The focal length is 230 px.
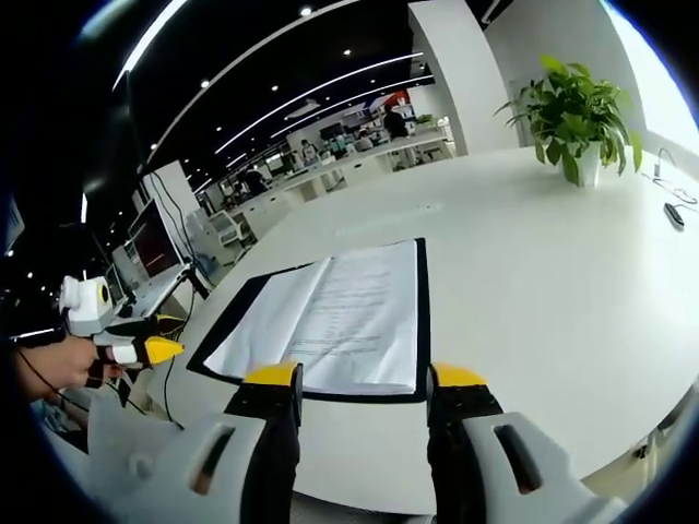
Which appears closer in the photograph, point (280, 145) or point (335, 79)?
point (335, 79)

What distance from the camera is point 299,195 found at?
2.932 metres

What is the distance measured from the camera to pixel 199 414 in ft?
0.808

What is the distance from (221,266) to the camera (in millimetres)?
3335

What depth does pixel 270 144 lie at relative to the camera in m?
5.122

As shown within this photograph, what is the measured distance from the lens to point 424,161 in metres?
3.974

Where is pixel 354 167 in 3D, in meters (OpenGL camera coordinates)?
(-0.051, 1.075, -2.333)

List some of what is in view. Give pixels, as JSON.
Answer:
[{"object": "potted plant", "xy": [567, 116]}]

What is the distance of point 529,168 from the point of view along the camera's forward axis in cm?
56.4

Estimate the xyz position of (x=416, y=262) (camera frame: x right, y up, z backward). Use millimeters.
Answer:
(96, 7, -376)

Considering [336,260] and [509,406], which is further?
[336,260]

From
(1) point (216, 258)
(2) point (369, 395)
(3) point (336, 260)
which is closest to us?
(2) point (369, 395)

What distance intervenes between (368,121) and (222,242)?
12.773ft

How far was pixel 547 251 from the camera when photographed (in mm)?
270

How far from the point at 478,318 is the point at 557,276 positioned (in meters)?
0.138

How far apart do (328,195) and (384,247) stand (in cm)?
80.3

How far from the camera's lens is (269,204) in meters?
2.603

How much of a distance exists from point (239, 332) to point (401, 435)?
358 mm
